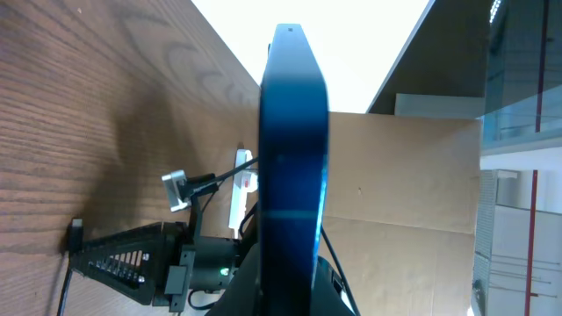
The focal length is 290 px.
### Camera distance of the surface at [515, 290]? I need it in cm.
It's about 285.4cm away.

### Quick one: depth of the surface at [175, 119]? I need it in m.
Close to 0.439m.

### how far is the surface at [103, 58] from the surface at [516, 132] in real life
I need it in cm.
I'd say 356.1cm.

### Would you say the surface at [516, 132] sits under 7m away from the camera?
Yep.

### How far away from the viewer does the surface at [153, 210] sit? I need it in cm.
Close to 40.8cm.

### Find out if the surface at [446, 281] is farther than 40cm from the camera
Yep.

